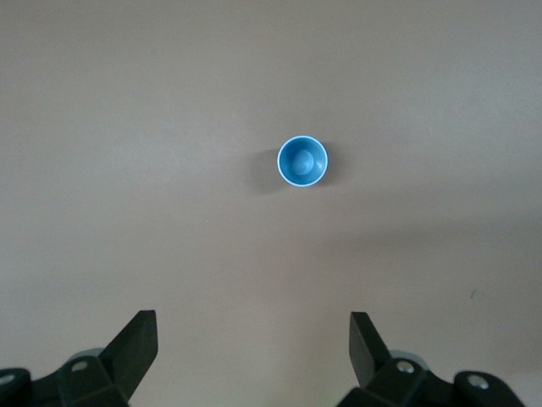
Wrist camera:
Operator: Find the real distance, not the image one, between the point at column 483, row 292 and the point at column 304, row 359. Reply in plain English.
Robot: ~371 mm
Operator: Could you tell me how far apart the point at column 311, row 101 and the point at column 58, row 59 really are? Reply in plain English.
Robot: 477 mm or so.
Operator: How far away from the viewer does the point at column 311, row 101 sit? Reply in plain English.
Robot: The point at column 311, row 101 sits about 598 mm away.
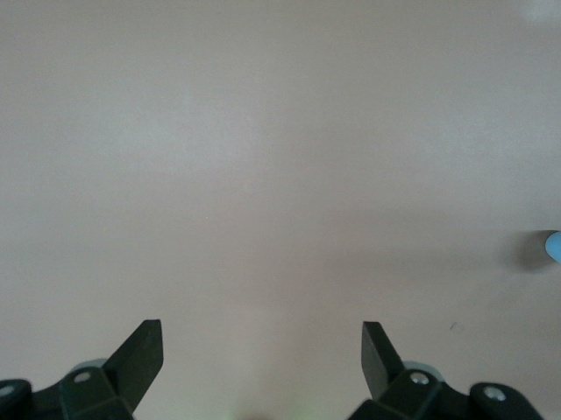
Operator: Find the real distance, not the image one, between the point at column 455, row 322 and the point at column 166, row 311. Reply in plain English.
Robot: ~578 mm
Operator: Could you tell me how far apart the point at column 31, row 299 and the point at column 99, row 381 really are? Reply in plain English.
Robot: 765 mm or so.
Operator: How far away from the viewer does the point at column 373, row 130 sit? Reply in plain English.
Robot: The point at column 373, row 130 sits about 628 mm away.
